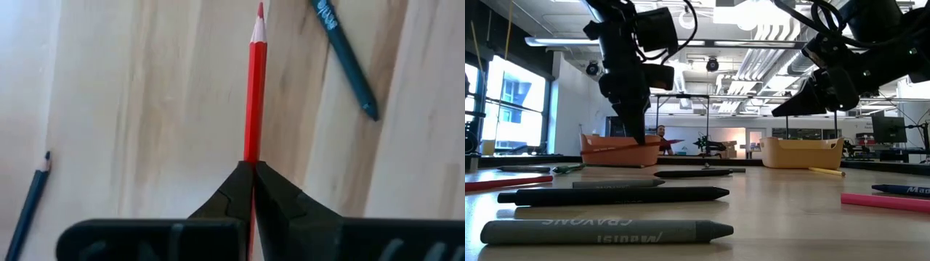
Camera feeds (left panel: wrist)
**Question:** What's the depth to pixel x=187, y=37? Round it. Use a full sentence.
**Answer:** Pixel x=187, y=37 appears at a camera distance of 16 centimetres.

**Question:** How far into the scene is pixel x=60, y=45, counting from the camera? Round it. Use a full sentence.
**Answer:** The range from the camera to pixel x=60, y=45 is 16 centimetres.

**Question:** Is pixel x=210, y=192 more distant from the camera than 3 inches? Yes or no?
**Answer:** yes

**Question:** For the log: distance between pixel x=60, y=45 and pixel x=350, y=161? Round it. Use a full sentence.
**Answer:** Going straight from pixel x=60, y=45 to pixel x=350, y=161 covers 21 centimetres.

